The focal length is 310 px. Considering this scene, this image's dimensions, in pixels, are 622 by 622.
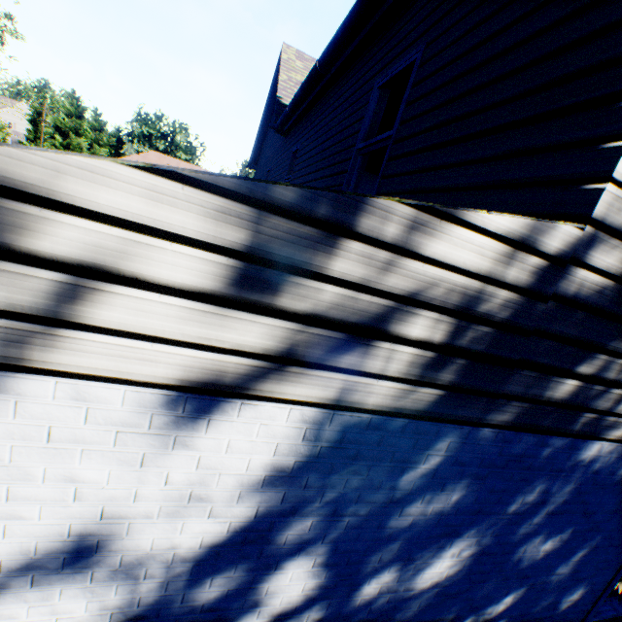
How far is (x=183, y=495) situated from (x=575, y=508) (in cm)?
240

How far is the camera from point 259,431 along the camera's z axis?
3.88 ft

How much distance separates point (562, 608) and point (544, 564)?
0.76 m

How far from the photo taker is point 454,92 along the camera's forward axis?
2.30 metres

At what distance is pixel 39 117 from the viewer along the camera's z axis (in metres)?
59.2

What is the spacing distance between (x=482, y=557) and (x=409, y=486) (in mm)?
930

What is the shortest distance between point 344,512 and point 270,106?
18.4m

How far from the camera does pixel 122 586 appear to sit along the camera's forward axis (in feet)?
4.09

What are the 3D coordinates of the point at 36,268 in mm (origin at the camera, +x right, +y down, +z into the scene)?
(-739, -114, 837)

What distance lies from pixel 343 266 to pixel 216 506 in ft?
3.51

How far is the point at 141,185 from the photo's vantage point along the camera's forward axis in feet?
2.76

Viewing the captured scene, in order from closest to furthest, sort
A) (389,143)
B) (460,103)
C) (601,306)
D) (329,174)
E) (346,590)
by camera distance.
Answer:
1. (601,306)
2. (346,590)
3. (460,103)
4. (389,143)
5. (329,174)

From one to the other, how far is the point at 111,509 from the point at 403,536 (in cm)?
138

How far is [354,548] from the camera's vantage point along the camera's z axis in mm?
1544

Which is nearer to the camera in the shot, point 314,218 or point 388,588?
point 314,218

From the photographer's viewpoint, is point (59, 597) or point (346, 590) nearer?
point (59, 597)

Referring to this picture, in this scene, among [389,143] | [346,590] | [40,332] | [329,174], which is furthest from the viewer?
[329,174]

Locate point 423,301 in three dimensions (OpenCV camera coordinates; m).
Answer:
(0.43, -0.04, 1.19)

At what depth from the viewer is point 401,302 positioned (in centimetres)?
117

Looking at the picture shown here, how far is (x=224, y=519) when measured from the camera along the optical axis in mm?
1273

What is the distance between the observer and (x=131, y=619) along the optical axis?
1.31 metres

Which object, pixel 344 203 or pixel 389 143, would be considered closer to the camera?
pixel 344 203

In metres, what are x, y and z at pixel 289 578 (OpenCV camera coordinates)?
(-0.10, 1.28, 1.49)
